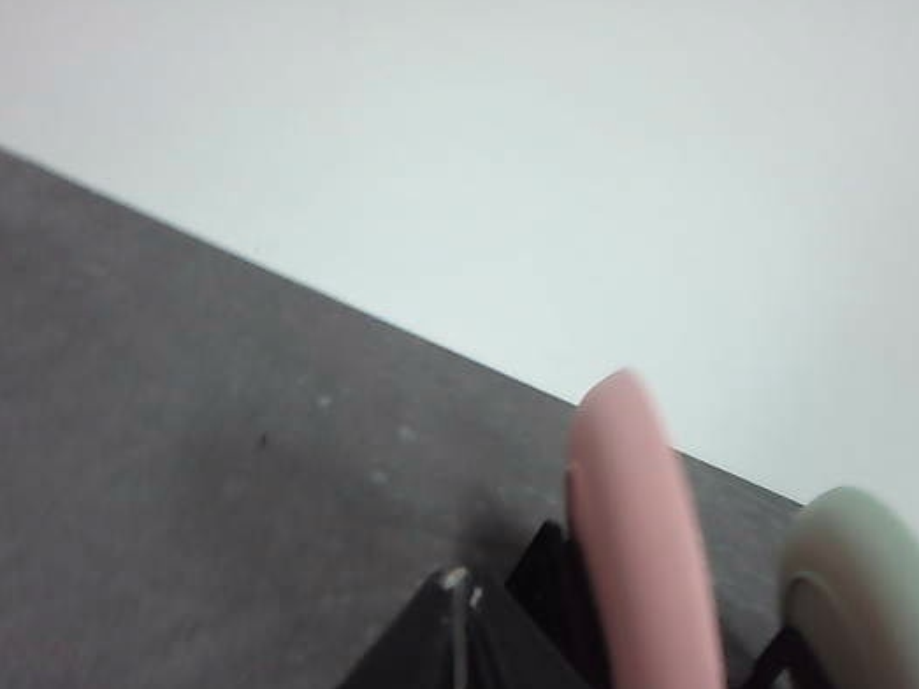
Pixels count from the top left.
the green plate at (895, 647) alignment move from the tool axis (metres)	0.175 right and 0.136 down
the green plate along-axis distance ahead of gripper (metres)	0.165
